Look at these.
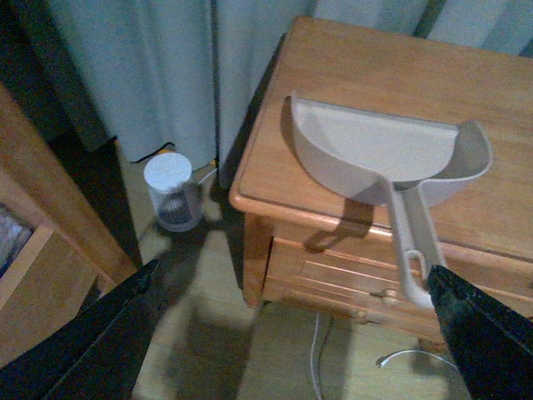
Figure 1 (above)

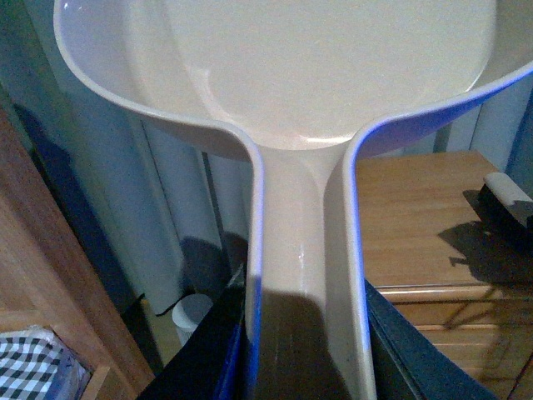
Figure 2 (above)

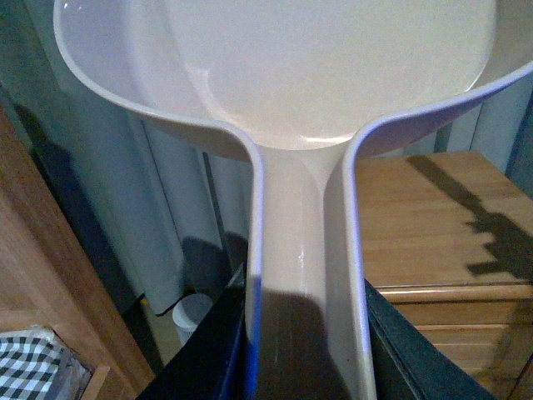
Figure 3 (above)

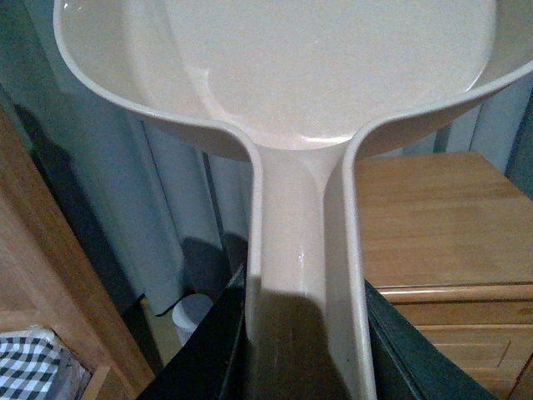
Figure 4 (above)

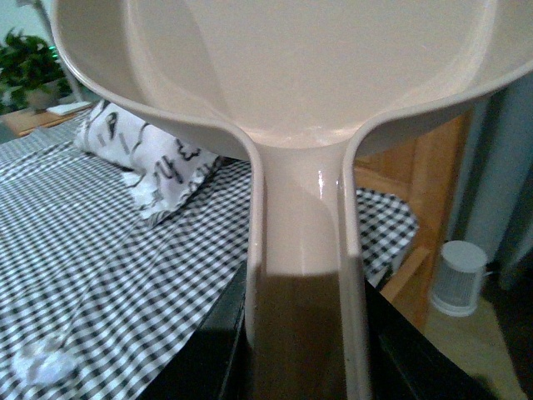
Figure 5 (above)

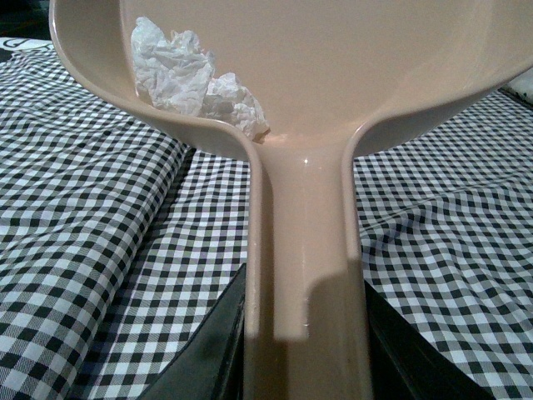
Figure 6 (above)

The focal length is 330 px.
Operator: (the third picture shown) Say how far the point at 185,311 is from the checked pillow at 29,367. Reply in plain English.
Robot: The straight-line distance between the point at 185,311 and the checked pillow at 29,367 is 17.6 in.
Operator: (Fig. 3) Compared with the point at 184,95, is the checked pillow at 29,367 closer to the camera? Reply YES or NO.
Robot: NO
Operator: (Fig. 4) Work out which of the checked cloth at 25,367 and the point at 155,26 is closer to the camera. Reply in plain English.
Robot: Checking the checked cloth at 25,367 against the point at 155,26, the one with less depth is the point at 155,26.
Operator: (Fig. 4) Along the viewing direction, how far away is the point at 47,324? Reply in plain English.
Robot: From where the picture was taken, the point at 47,324 is about 19.1 in away.
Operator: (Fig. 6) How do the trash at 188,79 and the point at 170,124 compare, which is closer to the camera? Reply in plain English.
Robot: Of the trash at 188,79 and the point at 170,124, the lower depth value goes to the point at 170,124.
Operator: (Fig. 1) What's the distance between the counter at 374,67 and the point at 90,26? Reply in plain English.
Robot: The point at 90,26 lies at a distance from the counter at 374,67 of about 20.8 in.
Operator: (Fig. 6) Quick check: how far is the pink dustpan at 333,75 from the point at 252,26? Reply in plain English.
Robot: distance from the pink dustpan at 333,75 to the point at 252,26 is roughly 1.9 in
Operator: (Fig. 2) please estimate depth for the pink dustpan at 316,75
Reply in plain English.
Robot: Looking through the camera, the pink dustpan at 316,75 is about 6.7 in away.
